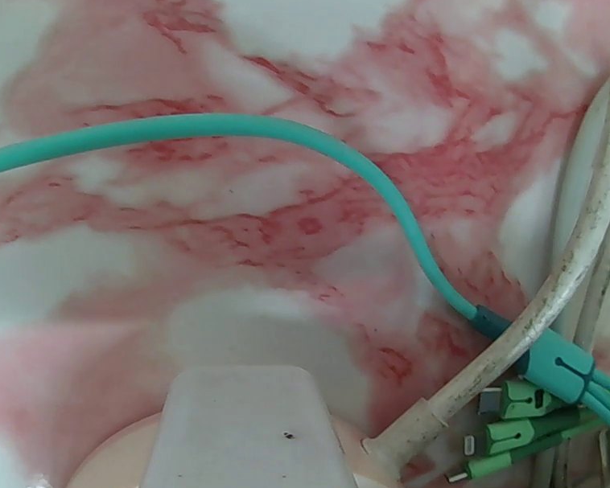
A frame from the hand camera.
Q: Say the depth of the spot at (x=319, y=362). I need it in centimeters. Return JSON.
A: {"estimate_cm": 13.3}
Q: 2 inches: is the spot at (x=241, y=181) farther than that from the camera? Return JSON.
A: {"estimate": true}
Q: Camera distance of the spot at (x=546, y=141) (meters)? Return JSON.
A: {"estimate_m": 0.135}
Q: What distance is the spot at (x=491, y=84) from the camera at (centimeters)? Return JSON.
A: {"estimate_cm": 12.8}
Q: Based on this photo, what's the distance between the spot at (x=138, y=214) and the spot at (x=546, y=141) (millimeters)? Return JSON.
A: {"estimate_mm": 106}
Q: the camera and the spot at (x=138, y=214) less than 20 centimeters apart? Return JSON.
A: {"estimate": true}
